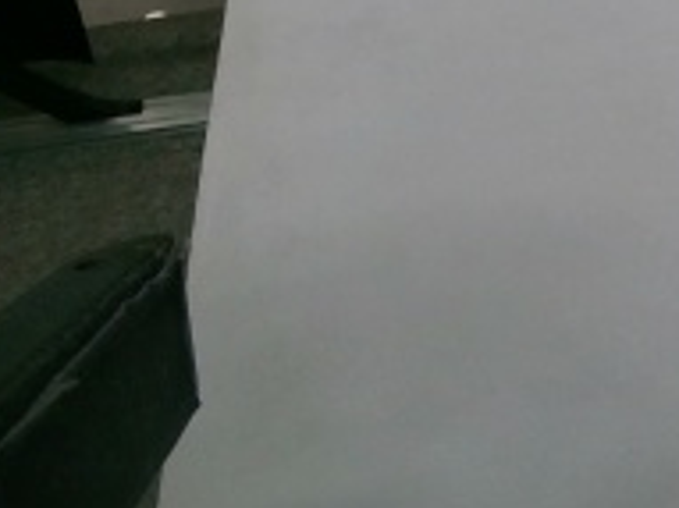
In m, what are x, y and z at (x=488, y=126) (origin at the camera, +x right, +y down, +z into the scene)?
(0.034, -0.030, 0.174)

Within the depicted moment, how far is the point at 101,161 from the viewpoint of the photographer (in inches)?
47.43

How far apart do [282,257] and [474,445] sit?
54 mm

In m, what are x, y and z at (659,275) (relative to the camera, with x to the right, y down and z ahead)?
(0.061, 0.004, 0.140)

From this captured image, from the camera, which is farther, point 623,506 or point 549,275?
point 549,275

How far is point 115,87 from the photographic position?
1.283 m

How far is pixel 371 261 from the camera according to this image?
0.152 m

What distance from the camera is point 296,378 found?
5.38 inches

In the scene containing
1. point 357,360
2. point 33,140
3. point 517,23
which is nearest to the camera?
point 357,360

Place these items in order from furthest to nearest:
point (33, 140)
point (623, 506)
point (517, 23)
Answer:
point (33, 140)
point (517, 23)
point (623, 506)

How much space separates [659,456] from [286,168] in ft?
0.318

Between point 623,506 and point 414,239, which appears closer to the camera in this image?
point 623,506

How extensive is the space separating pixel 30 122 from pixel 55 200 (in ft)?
0.607

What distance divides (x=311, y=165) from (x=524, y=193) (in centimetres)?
4.7

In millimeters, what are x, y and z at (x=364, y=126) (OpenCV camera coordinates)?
(6, -30, 179)

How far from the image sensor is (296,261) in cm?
15.4

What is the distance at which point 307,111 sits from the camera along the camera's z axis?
184 millimetres

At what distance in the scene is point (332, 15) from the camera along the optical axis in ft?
0.688

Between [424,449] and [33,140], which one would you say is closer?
[424,449]

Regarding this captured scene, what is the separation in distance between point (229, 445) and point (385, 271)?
0.042m

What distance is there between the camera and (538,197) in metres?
0.157

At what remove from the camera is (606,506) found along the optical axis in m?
0.114
